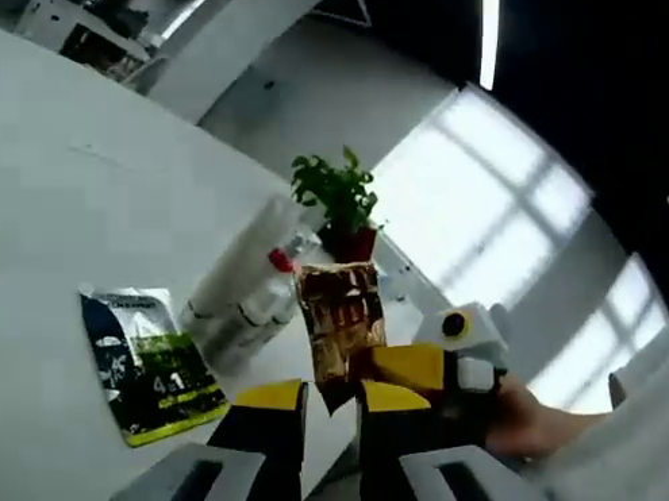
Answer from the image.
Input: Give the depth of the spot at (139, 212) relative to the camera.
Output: Around 0.36 m
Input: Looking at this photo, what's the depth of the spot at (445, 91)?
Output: Around 2.47 m
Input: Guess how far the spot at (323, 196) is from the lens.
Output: Around 1.02 m
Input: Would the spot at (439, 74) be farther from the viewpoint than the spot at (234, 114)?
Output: No
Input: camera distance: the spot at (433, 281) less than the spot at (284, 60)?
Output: Yes
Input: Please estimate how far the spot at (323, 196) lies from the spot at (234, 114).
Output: Around 2.88 m
